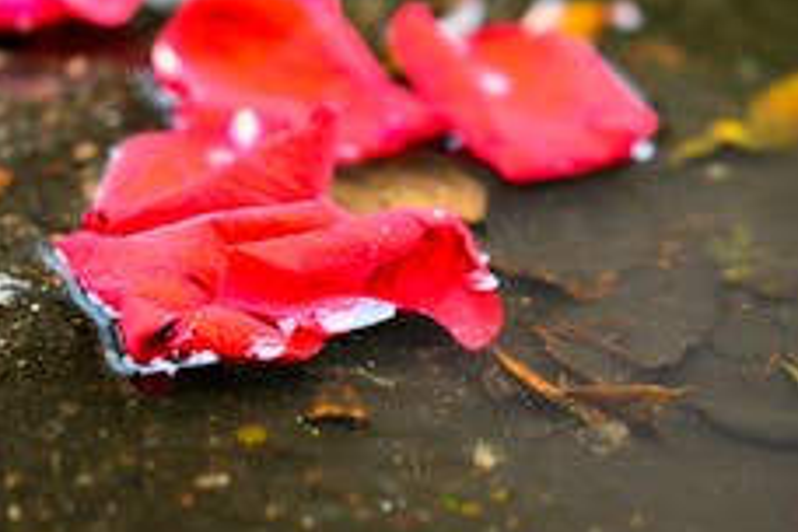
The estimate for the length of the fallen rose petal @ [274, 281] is 5 cm.
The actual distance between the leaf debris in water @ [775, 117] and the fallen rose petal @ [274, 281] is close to 10 cm.
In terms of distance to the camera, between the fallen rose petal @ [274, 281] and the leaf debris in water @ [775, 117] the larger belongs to the leaf debris in water.
